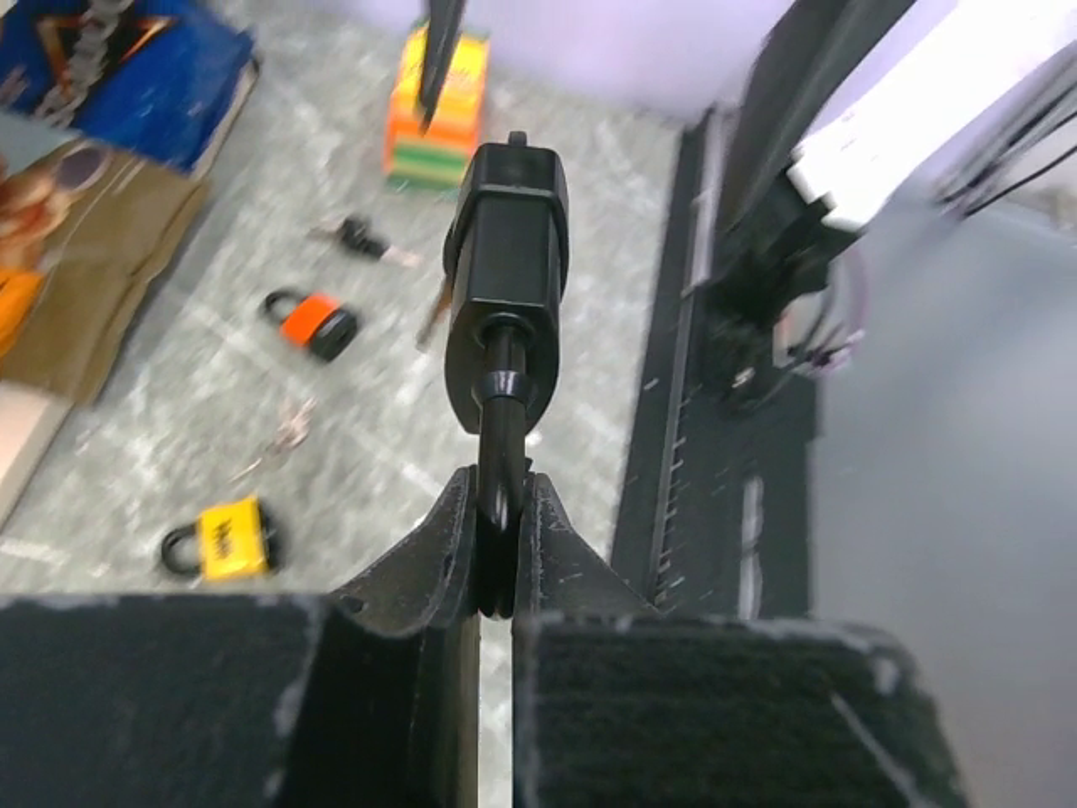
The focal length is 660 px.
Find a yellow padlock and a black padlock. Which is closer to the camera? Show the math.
Yellow padlock: pixel (238, 534), depth ~ 39.7 cm
Black padlock: pixel (320, 327), depth ~ 48.4 cm
Compare the depths: 39.7 < 48.4
Closer to the camera: yellow padlock
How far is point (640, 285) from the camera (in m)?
0.599
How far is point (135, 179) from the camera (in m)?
0.465
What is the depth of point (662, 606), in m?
0.458
